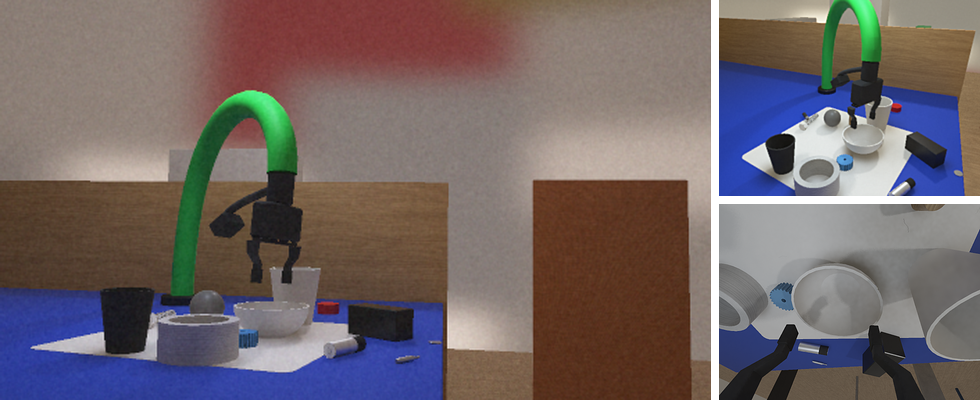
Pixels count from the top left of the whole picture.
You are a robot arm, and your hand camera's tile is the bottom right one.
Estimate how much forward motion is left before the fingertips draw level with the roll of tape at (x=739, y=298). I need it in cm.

5.2 centimeters

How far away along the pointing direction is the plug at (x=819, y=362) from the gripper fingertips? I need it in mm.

76 millimeters

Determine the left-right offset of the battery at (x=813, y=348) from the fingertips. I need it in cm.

Left 6.9 centimeters

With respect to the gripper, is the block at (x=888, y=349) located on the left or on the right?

Right

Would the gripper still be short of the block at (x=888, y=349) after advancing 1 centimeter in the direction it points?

Yes

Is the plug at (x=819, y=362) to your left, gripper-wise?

Yes

